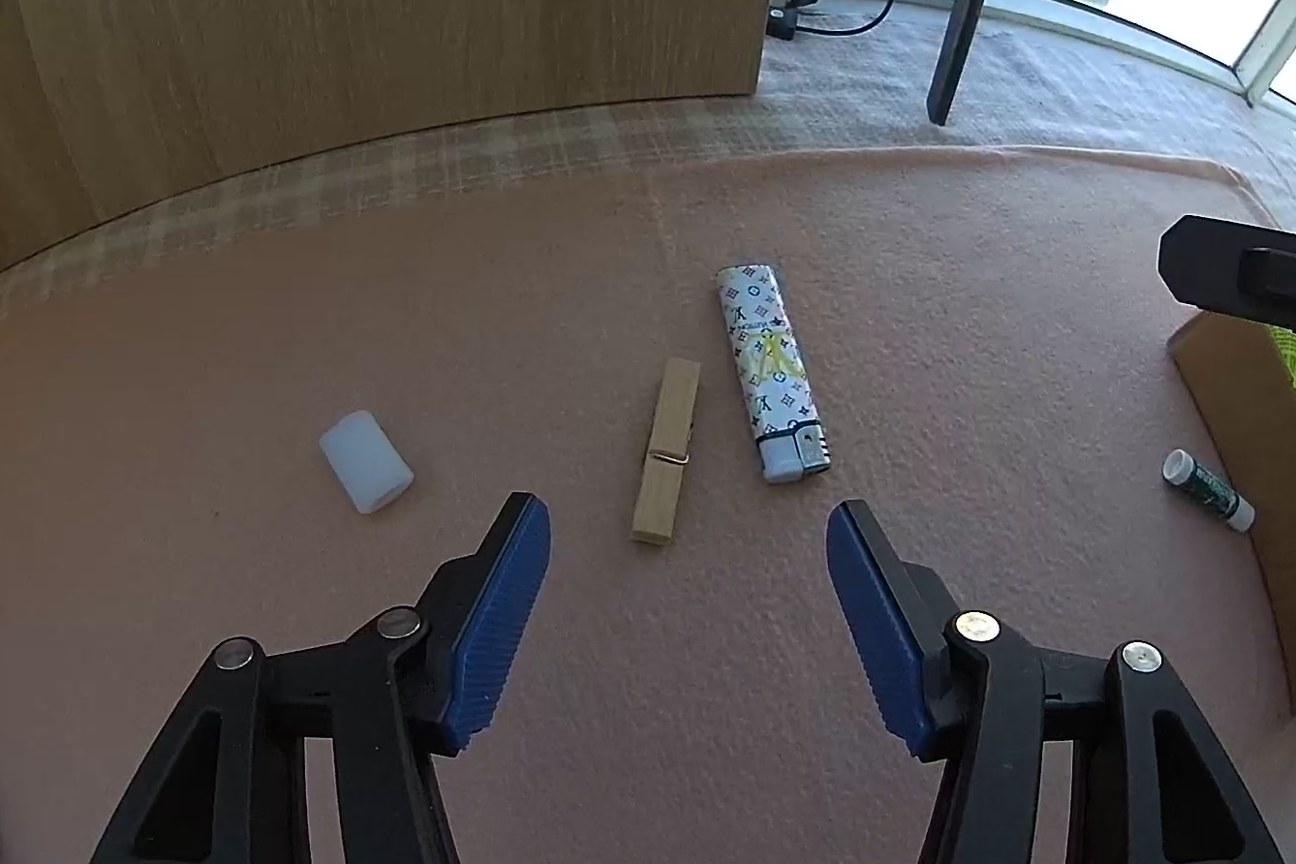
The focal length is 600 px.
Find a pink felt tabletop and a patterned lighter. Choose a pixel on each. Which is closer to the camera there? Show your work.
Pink felt tabletop: at (685, 754), depth ≈ 14.5 cm
Patterned lighter: at (771, 374), depth ≈ 20.0 cm
Comparison: 14.5 < 20.0
Closer to the camera: pink felt tabletop
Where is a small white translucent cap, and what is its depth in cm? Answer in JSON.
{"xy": [364, 460], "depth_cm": 16.6}
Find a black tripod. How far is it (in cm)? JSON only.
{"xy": [960, 9], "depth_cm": 28.1}
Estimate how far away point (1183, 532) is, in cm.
19.8
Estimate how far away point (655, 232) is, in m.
0.238
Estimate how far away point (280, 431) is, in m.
0.175
